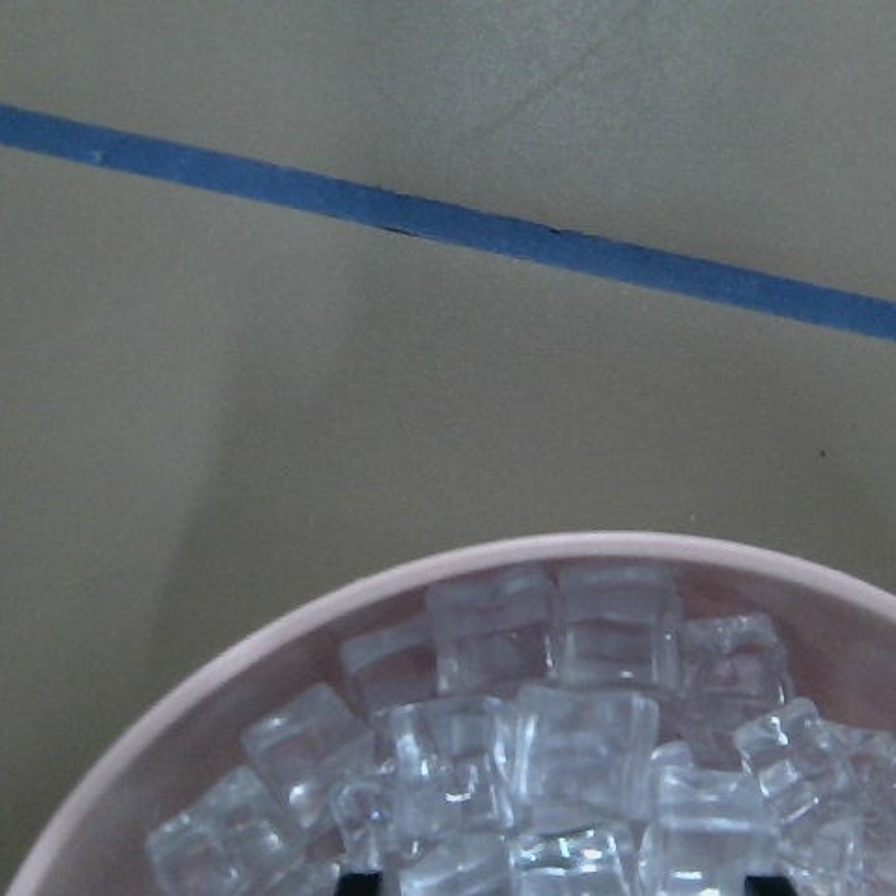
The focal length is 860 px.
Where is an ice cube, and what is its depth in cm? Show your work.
Pixel: (301, 747)
Edges: (273, 790), (357, 719)
Apparent size = √((357 − 273)² + (790 − 719)²) = 110 px
True size ≈ 2.3 cm
Distance = focal length × true size ÷ apparent size = 860 × 2.3 ÷ 110 = 18.0 cm
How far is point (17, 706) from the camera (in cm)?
22.5
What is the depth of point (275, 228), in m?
0.223
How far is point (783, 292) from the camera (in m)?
0.229
